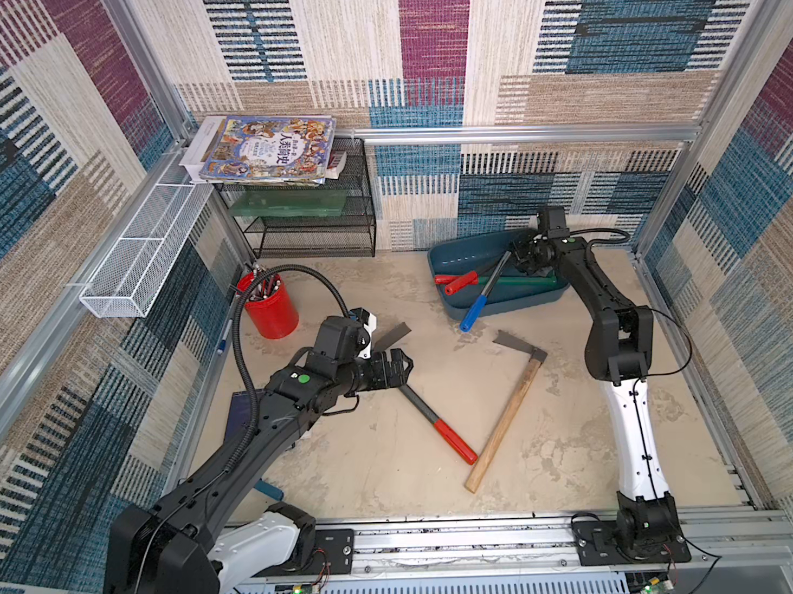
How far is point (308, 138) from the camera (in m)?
0.835
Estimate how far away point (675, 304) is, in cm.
112.1
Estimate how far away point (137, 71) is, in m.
0.816
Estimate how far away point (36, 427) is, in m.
0.594
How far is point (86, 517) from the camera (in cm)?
67.8
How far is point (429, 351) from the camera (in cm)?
105.2
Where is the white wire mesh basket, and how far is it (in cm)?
(146, 252), 76.4 cm
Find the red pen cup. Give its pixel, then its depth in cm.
(270, 306), 94.7 cm
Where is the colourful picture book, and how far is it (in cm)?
(289, 151), 81.2 cm
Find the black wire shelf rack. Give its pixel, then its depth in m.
(351, 235), 1.223 m
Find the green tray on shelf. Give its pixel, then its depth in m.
(276, 202), 1.018 m
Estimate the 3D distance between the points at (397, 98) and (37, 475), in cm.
90.8
